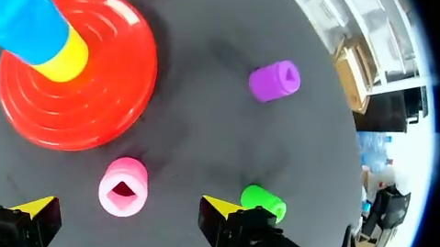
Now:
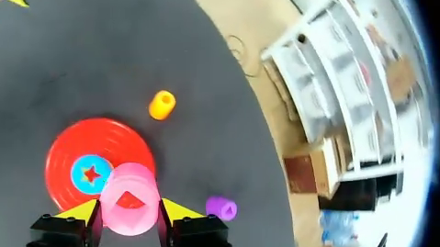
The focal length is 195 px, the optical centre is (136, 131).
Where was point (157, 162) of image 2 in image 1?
[155, 28]
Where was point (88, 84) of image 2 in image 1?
out of view
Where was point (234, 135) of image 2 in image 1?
out of view
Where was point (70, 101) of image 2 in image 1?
hidden
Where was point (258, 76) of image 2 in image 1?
out of view
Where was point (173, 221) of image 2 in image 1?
on the gripper
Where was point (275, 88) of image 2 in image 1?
hidden
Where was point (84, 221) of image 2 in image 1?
on the gripper
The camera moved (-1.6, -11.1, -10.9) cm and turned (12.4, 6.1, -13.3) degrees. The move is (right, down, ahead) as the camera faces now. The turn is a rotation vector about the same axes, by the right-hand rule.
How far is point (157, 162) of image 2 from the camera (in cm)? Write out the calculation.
Same point in image 1: (155, 28)
Lens distortion: too large to triangulate
Depth: about 31.3 cm
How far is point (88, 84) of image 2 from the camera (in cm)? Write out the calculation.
Same point in image 1: out of view, so can't triangulate
Depth: about 32.6 cm
